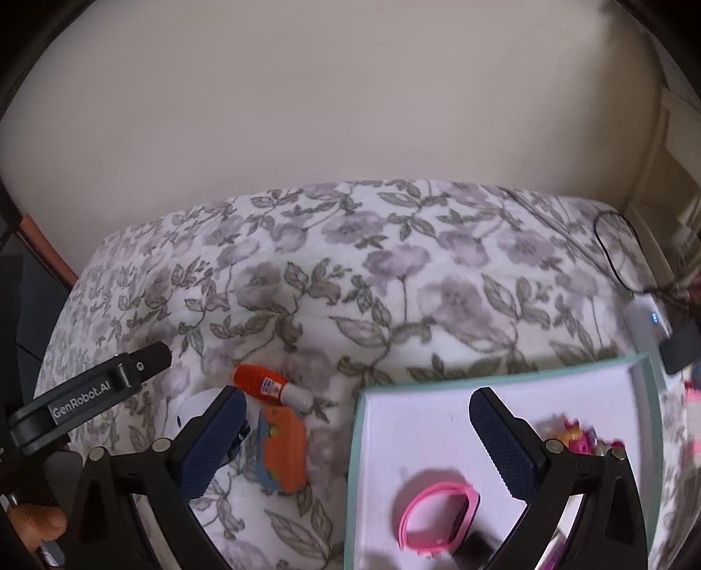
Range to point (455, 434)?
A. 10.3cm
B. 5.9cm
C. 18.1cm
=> C
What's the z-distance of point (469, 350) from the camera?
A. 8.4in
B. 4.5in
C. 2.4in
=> A
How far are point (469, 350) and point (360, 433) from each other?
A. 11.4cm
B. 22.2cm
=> A
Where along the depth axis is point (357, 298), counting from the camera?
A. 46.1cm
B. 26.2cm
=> B
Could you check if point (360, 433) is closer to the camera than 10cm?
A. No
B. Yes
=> A
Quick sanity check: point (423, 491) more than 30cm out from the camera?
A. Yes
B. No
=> B
